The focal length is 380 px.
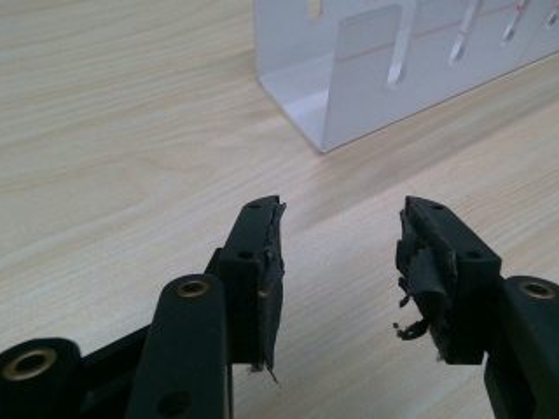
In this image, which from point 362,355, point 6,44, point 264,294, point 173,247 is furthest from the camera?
point 6,44

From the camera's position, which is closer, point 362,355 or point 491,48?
point 362,355

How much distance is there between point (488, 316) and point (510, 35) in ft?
0.608

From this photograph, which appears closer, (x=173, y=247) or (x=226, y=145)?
(x=173, y=247)

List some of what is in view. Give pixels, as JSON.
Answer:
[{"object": "rack", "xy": [393, 70]}]

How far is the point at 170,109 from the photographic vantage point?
0.670 ft

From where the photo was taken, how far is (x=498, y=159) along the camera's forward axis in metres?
0.187

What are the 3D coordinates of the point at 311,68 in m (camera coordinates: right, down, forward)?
(0.019, -0.081, 0.219)

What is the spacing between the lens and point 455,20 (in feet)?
0.530

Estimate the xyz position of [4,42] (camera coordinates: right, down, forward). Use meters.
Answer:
(-0.159, -0.097, 0.233)

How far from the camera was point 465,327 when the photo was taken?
0.245 feet

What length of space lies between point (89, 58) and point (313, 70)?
0.129 m

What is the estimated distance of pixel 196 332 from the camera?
62mm

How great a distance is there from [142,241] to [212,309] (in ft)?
0.337

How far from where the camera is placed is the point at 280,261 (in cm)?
9.2

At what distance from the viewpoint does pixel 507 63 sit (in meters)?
0.216

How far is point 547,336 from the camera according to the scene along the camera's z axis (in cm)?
5.5

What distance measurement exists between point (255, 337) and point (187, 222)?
95 mm
